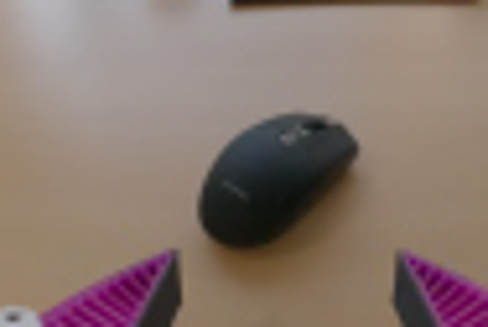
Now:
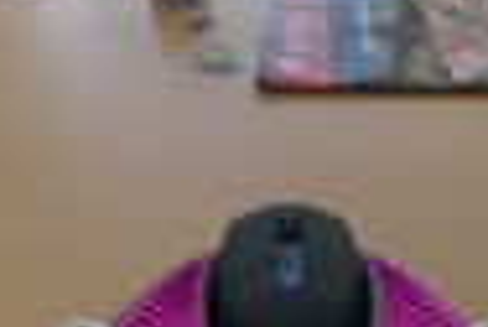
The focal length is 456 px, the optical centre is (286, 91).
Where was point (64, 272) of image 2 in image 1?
[79, 126]
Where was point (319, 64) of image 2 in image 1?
out of view
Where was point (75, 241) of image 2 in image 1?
[88, 106]
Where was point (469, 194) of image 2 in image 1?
[398, 59]
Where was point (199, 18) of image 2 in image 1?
out of view
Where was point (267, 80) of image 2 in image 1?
out of view
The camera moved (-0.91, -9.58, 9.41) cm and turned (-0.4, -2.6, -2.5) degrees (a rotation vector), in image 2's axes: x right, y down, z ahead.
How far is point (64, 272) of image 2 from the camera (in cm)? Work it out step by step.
In image 1: (79, 126)
Lens distortion: too large to triangulate
Estimated depth ≈ 24.5 cm
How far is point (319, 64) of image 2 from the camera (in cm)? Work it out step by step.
In image 1: out of view, so can't triangulate
Estimated depth ≈ 39.6 cm
